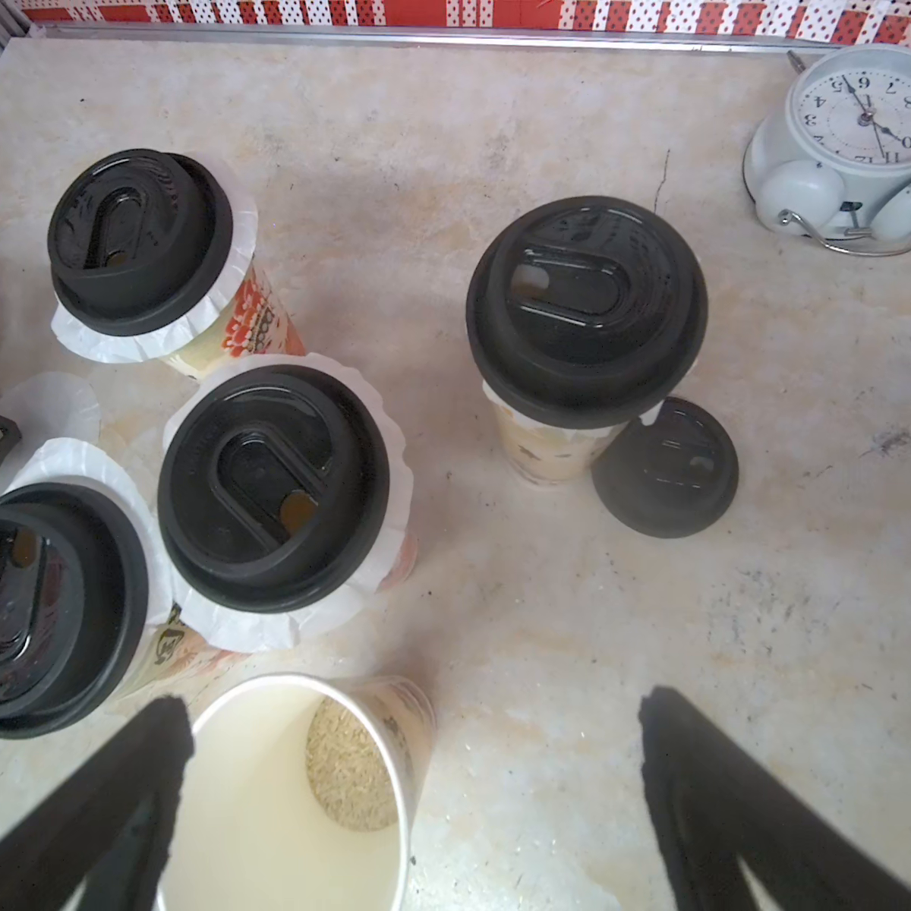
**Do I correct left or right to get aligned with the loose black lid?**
right

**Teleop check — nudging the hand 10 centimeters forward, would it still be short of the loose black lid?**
Yes

